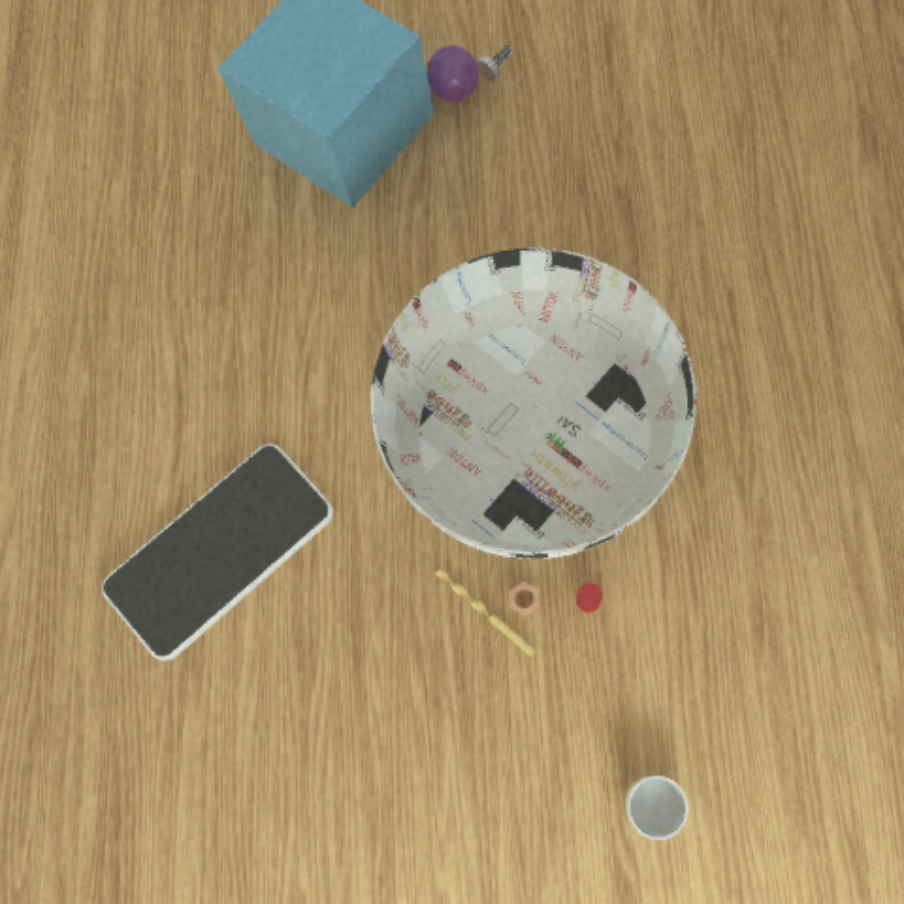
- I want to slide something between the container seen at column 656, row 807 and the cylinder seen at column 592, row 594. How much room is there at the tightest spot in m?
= 0.106
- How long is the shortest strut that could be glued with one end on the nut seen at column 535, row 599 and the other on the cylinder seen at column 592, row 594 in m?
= 0.024
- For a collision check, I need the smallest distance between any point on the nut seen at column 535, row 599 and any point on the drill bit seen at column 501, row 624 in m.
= 0.008
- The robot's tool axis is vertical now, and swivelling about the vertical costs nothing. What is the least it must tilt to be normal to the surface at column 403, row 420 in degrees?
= 69
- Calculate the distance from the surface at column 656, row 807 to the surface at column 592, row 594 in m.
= 0.134
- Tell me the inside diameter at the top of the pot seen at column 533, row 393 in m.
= 0.195
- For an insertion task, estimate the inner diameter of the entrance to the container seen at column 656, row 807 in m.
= 0.033
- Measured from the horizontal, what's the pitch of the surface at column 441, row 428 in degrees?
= 0
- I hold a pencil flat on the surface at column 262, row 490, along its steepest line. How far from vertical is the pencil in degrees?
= 90
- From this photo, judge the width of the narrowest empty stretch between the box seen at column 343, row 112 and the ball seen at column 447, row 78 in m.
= 0.006
